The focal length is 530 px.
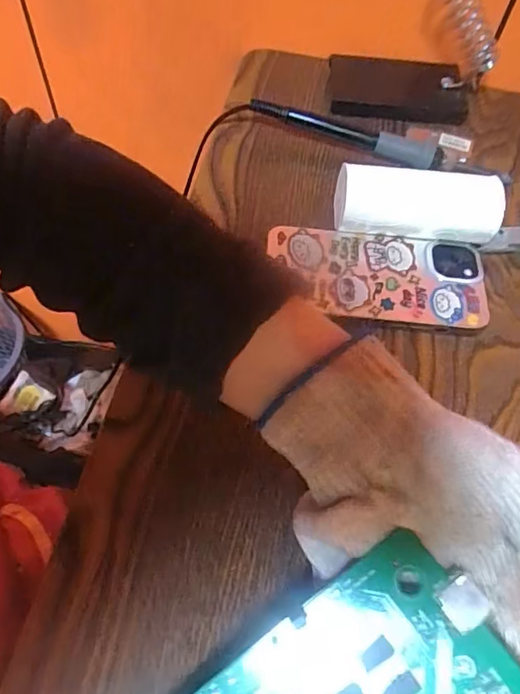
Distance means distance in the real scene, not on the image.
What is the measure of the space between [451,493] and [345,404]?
0.048 metres

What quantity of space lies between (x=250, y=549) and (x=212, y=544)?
19mm

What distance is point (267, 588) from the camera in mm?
254

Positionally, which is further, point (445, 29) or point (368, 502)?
point (445, 29)

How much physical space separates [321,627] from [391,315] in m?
0.188

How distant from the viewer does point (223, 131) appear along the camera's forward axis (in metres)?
0.420

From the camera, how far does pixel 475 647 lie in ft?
0.625

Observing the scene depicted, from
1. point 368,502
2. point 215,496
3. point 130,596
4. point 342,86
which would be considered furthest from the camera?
point 342,86

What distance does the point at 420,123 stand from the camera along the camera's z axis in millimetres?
418

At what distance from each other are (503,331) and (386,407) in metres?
0.176

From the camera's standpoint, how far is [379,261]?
13.62 inches

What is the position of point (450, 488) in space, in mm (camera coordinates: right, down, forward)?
(66, 49, 183)

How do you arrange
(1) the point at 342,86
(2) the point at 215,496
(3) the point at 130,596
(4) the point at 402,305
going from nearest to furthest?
1. (3) the point at 130,596
2. (2) the point at 215,496
3. (4) the point at 402,305
4. (1) the point at 342,86

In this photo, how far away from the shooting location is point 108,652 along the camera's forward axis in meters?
0.239

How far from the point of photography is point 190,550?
0.264 metres

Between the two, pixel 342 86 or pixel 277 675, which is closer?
pixel 277 675

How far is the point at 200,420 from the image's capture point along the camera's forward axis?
0.961 ft

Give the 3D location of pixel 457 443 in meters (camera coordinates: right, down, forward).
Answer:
(0.069, 0.033, 0.183)

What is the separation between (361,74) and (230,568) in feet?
1.347

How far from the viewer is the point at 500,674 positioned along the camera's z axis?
0.187 meters

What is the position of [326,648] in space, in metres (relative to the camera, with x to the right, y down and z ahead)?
(0.025, 0.114, 0.200)

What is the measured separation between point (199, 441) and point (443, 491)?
14.3 cm

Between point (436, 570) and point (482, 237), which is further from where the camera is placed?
point (482, 237)
